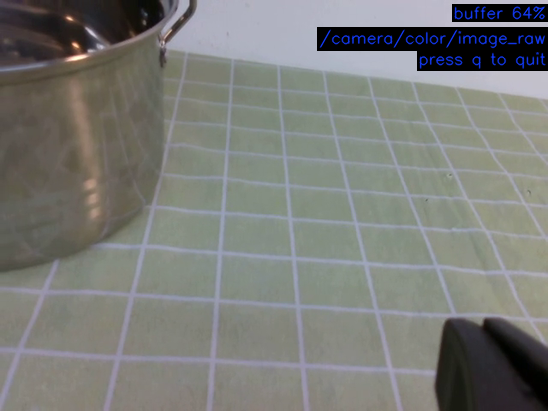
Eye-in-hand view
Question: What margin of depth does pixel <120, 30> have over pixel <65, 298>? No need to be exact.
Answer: About 8cm

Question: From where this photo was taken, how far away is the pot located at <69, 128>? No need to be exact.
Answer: About 27cm

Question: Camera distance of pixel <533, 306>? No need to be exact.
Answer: About 35cm

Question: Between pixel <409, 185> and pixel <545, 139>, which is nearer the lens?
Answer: Pixel <409, 185>

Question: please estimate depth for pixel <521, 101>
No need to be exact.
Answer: About 59cm

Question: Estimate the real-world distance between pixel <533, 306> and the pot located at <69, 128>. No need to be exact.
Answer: About 31cm

